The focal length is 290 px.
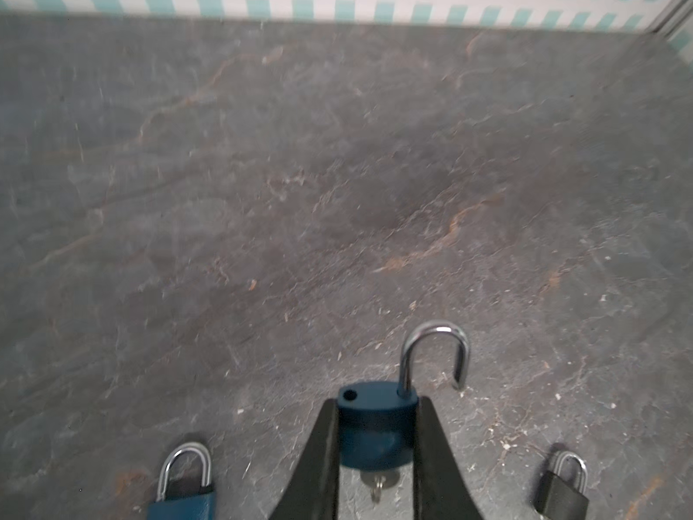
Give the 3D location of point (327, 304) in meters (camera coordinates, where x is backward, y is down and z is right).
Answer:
(-0.259, 0.035, -0.015)

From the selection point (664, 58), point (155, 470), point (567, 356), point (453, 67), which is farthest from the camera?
point (664, 58)

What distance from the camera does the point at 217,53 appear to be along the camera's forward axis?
1.160 ft

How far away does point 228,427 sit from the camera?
0.735ft

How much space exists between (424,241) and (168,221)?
23.8 cm

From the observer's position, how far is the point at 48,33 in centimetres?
34.3

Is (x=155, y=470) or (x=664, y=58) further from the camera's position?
(x=664, y=58)

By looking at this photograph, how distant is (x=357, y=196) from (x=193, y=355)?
19.2 cm

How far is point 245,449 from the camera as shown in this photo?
220 mm

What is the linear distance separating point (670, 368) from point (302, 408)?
0.346 meters

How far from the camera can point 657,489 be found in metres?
0.222

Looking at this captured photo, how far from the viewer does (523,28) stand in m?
0.430

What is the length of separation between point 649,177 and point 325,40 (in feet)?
1.485

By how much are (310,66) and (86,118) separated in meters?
0.237

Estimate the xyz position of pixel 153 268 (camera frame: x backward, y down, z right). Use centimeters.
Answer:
(-26.1, 0.6, -16.0)

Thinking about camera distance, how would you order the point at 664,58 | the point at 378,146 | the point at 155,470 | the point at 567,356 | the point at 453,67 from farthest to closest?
the point at 664,58 > the point at 453,67 > the point at 378,146 > the point at 567,356 > the point at 155,470

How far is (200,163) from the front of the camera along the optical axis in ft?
0.983

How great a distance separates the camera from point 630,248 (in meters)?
0.301

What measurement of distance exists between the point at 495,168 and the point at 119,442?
0.409 metres

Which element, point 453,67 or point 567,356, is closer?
point 567,356

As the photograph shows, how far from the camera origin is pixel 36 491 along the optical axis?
208 mm

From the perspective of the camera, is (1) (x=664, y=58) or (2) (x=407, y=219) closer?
(2) (x=407, y=219)

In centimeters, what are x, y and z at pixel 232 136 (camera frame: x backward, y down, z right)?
(-31.3, -12.1, -11.7)
